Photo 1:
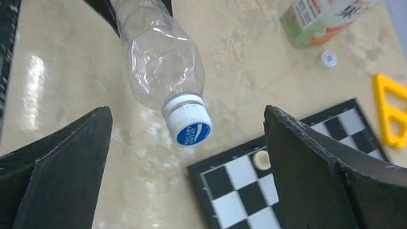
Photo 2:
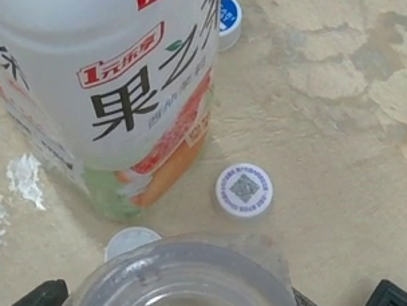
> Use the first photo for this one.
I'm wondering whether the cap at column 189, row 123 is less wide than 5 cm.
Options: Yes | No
Yes
